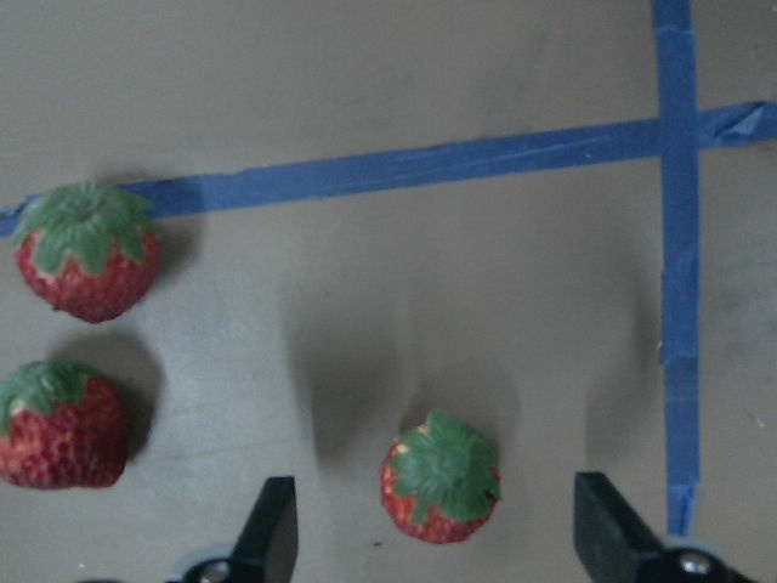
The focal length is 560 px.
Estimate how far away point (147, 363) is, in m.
0.160
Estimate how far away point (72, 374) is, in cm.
14.3
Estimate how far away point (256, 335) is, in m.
0.159
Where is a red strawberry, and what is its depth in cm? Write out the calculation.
Location: (85, 242)
Edges: (64, 308), (111, 187)
Apparent span = sqrt((111 - 64)^2 + (308 - 187)^2) = 130 px
Real span: about 3.1 cm
Distance from the camera = focal length * real span / apparent span = 560 * 3.1 / 130 = 13.4 cm
